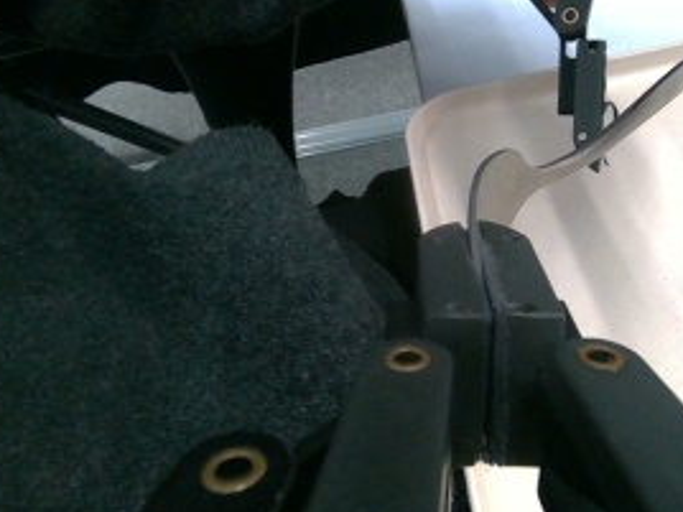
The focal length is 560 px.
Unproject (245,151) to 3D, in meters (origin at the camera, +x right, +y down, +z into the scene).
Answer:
(-0.045, -0.051, 0.279)

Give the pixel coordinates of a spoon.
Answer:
(556, 171)

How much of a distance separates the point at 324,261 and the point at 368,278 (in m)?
0.028

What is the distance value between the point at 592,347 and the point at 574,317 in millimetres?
160

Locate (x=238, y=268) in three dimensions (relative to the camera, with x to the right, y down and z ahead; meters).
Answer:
(-0.043, 0.005, 0.244)

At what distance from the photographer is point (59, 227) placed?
0.278 m

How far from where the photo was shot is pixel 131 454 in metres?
0.228

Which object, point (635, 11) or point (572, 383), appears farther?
point (635, 11)

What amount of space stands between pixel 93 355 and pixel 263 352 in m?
0.080

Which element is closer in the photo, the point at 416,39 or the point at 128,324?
the point at 128,324

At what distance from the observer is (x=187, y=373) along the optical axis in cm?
24.2

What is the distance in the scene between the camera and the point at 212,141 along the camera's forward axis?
286 millimetres

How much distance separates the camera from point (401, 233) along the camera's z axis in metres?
0.345

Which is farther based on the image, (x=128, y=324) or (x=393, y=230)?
(x=393, y=230)

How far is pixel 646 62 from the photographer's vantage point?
29.4 cm

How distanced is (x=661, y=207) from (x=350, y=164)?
1179 mm

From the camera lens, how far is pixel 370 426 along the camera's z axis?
0.200 ft

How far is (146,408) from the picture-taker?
0.239 meters
